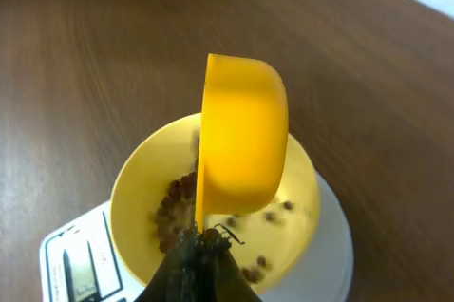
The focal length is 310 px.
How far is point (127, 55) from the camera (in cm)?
42.4
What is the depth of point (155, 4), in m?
0.499
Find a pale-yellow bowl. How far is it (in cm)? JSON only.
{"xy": [161, 160], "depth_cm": 21.7}
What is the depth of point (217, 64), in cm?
11.0
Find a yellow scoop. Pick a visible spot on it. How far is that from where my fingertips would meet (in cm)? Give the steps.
Where the fingertips would meet: at (201, 243), depth: about 9.5 cm
Yellow scoop: at (244, 111), depth: about 9.8 cm
Forward = object depth - fingertip depth = 9.8 - 9.5 = 0.3 cm
Right of the fingertips: about 1.4 cm
Down from the fingertips: about -4.1 cm
Total distance = sqrt(forward^2 + right^2 + down^2) = sqrt(0.3^2 + 1.4^2 + (-4.1)^2) = 4.3 cm
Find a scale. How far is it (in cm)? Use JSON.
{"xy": [85, 276], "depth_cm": 22.4}
